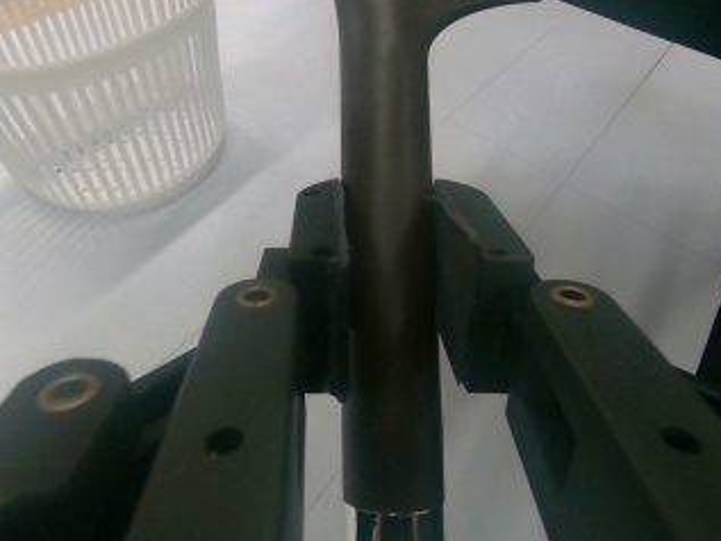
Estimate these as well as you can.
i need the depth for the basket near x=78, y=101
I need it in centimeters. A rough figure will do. 21 cm
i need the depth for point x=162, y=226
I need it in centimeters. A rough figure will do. 27 cm
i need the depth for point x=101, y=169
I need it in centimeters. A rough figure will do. 24 cm
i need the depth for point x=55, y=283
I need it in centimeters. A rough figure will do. 24 cm
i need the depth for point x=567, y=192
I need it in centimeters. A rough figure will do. 32 cm
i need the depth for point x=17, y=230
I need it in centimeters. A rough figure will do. 26 cm
